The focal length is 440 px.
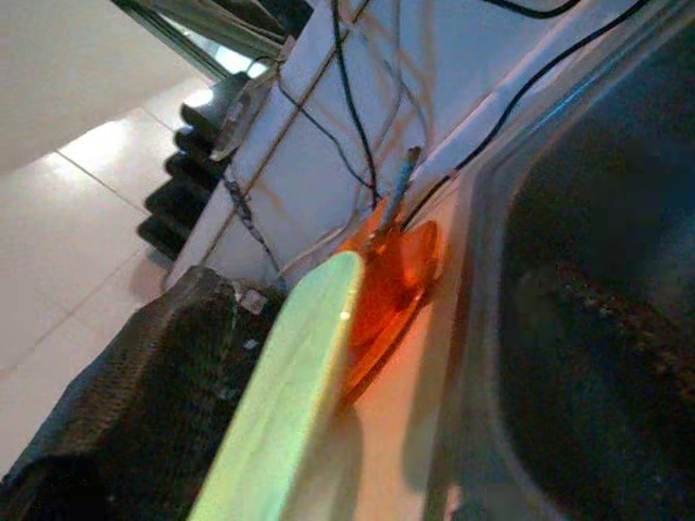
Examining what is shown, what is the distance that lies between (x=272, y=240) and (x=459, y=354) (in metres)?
0.50

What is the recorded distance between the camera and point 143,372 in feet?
0.20

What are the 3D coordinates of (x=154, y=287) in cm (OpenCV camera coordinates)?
(-40.7, 6.7, 91.4)

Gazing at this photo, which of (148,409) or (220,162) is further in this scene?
(220,162)

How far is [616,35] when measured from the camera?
0.39 metres

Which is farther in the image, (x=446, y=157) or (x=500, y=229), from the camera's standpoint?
(x=446, y=157)

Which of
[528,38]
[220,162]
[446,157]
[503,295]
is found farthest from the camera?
[220,162]

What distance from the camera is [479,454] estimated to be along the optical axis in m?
0.21

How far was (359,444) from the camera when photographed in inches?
12.29

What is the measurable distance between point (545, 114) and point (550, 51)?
7.7cm

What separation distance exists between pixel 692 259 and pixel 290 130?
44.3 cm

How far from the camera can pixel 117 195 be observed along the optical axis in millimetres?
977

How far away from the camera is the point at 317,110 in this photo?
52.6 cm

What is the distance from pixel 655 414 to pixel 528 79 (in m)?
0.46

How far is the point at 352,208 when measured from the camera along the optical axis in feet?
1.99

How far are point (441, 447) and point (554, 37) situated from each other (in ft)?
1.31

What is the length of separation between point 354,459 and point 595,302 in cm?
26.7

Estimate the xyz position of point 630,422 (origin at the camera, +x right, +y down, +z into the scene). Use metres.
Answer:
(0.041, 0.024, 0.063)

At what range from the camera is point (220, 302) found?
0.280 ft

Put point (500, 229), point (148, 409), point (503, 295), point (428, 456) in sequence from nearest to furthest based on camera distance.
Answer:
point (148, 409) < point (428, 456) < point (503, 295) < point (500, 229)

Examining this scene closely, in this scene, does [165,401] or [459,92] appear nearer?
[165,401]

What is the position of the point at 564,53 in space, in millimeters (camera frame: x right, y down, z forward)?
(211, -197, 425)

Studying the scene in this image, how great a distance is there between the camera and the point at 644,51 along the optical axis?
0.33 m
